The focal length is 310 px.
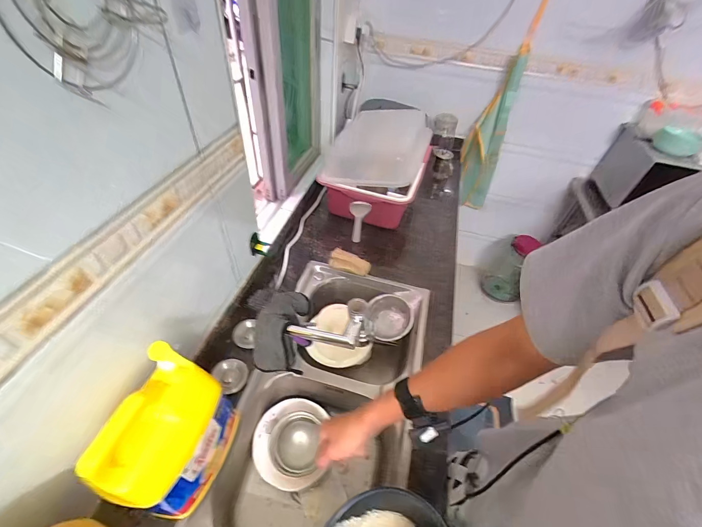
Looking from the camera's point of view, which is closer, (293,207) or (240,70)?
(240,70)

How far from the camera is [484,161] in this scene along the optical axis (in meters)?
1.980

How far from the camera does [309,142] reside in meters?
1.629

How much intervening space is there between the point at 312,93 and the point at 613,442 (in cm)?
150.4

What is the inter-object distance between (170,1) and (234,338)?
2.249 ft

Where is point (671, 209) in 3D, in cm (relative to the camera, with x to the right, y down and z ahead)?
(23.5, -3.9, 22.8)

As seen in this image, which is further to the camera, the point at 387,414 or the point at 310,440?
the point at 310,440

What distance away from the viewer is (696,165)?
1338mm

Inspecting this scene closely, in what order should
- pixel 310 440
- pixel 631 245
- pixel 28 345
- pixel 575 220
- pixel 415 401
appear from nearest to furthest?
pixel 631 245, pixel 28 345, pixel 415 401, pixel 310 440, pixel 575 220

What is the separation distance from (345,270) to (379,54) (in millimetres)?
1891

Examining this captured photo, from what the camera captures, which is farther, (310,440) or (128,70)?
(310,440)

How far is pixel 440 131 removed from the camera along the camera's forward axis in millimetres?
1862

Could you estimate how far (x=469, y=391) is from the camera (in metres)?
0.469

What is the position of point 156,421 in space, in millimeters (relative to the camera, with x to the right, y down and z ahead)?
(-288, 234, 463)

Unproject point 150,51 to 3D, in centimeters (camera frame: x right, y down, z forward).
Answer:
(-27.1, -28.6, 42.3)

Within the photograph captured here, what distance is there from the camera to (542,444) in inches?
16.40

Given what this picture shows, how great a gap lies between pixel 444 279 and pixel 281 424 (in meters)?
0.661

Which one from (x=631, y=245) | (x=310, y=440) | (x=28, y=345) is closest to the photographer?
(x=631, y=245)

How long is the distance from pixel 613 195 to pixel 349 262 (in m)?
1.401

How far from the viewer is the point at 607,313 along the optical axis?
279 mm

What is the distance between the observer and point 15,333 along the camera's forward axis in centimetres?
35.7

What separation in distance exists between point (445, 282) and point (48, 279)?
0.957 meters

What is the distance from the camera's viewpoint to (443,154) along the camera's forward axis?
1626mm
